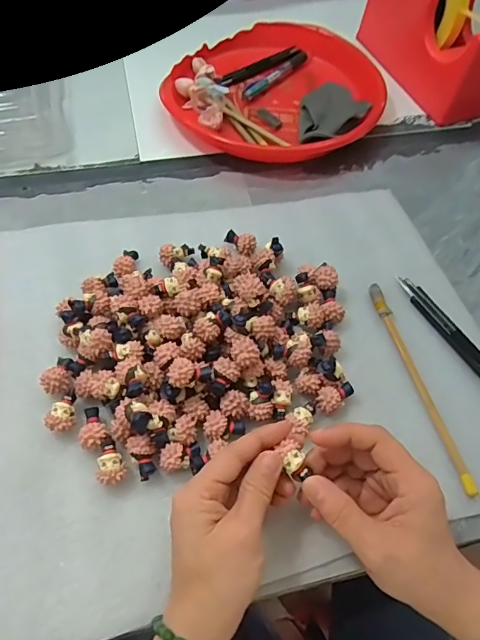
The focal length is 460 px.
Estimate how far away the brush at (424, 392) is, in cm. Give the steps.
Opposite edges: (371, 284), (475, 497)
True span parallel to the image plane ≈ 19.0 cm
Span in the image = √((475 − 371)² + (497 − 284)²) = 237 px
Depth = focal length × true span ÷ span in the image = 460 × 19.0 ÷ 237 = 36.9 cm
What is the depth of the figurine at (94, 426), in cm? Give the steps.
Opposite edges: (94, 406), (94, 450)
True span parallel to the image plane ≈ 3.1 cm
Span in the image = 450 − 406 = 44 px
Depth = focal length × true span ÷ span in the image = 460 × 3.1 ÷ 44 = 32.4 cm
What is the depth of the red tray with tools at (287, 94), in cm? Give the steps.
Opposite edges: (158, 93), (387, 93)
True span parallel to the image plane ≈ 27.6 cm
Span in the image = 387 − 158 = 229 px
Depth = focal length × true span ÷ span in the image = 460 × 27.6 ÷ 229 = 55.4 cm
